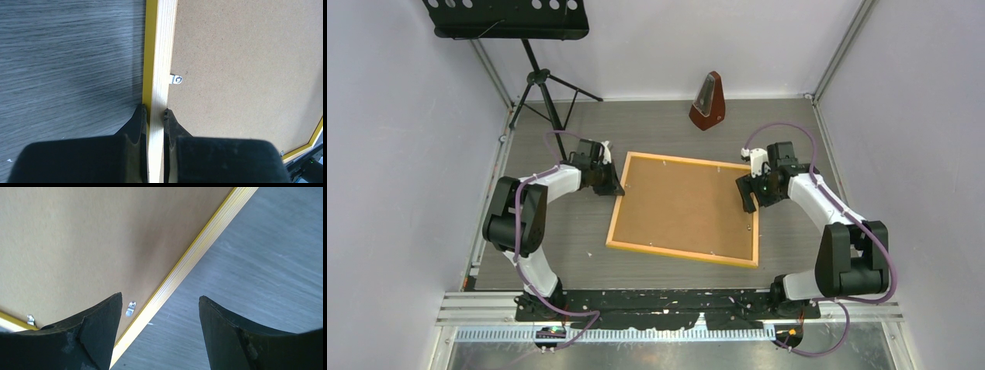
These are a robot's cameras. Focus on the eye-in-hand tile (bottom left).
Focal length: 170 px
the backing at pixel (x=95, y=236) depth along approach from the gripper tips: 65 mm
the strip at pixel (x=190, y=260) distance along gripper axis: 50 mm
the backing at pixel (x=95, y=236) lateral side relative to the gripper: left
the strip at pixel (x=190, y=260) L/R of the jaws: right
